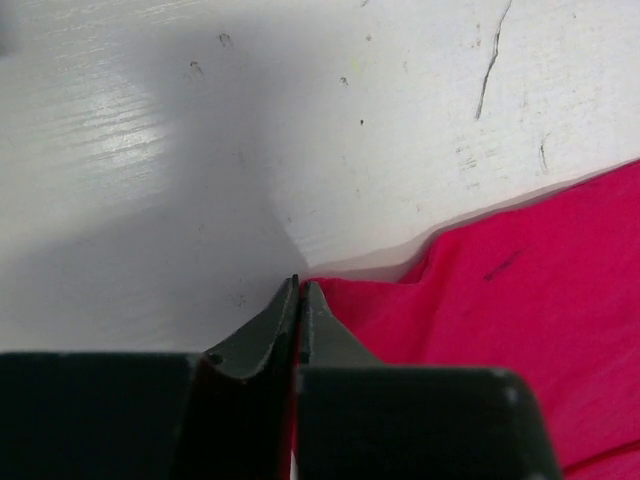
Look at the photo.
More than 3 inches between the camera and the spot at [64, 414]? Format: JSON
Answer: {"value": false}
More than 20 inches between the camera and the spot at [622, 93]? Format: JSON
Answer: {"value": false}
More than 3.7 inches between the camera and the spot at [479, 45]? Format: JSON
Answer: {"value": true}
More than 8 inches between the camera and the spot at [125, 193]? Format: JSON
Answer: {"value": false}
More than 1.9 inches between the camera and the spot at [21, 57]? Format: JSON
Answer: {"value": true}
